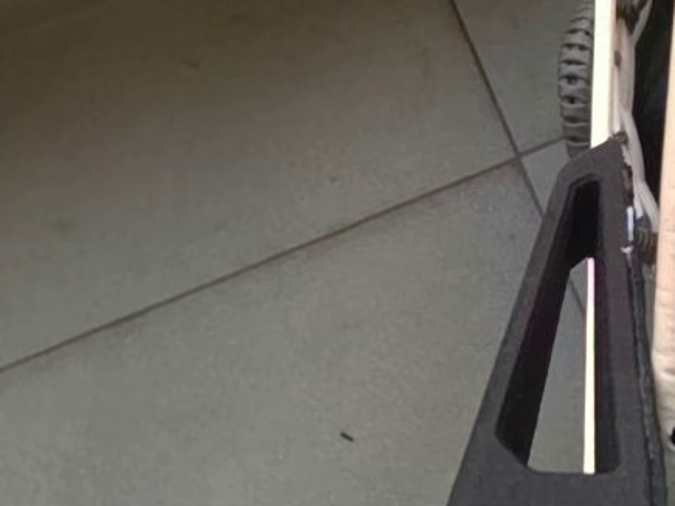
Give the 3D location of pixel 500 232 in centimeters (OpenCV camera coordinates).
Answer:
(12.7, -1.7, 77.7)

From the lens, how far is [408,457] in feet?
2.54

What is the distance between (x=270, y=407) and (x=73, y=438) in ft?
0.47

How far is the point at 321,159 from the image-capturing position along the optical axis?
0.80 meters

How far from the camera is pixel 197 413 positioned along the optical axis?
797 mm

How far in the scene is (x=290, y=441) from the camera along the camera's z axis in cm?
78.7

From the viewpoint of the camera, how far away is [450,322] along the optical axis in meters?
0.78

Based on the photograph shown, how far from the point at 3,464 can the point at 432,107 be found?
1.341 ft

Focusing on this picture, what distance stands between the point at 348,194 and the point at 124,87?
0.614ft

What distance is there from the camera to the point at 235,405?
794 mm

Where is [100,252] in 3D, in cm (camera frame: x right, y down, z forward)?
(-17.0, -0.2, 81.4)

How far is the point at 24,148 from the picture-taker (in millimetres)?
826

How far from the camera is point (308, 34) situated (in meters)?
0.80

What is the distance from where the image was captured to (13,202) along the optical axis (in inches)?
32.46

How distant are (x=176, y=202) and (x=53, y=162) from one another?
9.5 centimetres

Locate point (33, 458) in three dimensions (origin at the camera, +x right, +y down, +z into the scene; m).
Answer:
(-0.214, 0.149, 0.811)

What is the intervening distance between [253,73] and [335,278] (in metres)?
0.17

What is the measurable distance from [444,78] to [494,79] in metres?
0.04
